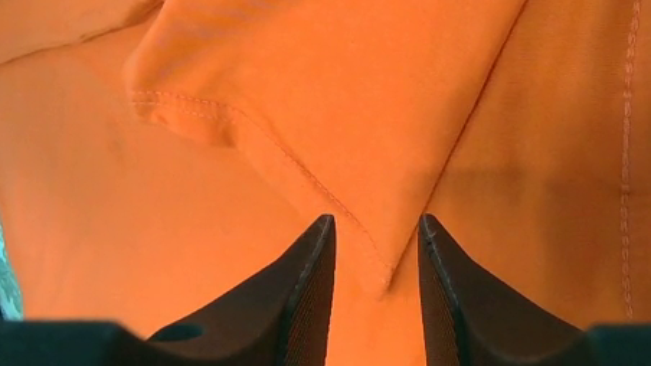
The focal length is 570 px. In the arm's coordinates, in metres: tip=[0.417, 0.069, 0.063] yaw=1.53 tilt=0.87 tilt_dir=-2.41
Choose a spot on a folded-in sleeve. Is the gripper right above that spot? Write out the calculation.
Folded-in sleeve: pixel (352, 18)
Where the gripper would land: (468, 180)
Gap right in the image ≈ -0.046 m
Gap up in the image ≈ 0.050 m
Image right, in the arm's axes = (cos(yaw), sin(yaw)) = (cos(1.53), sin(1.53)) = (0.041, 0.999)
Image up, in the arm's axes = (-sin(yaw), cos(yaw)) = (-0.999, 0.041)
Move = gap right × image right + gap up × image up = -0.046 × (0.041, 0.999) + 0.050 × (-0.999, 0.041) = (-0.052, -0.044) m
New position = tip + move = (0.417, 0.069) + (-0.052, -0.044) = (0.365, 0.025) m
Length of the move = √((-0.052)² + (-0.044)²) = 0.068 m
Lined up (within 0.02 m)? 0.068 ≥ 0.02, so no
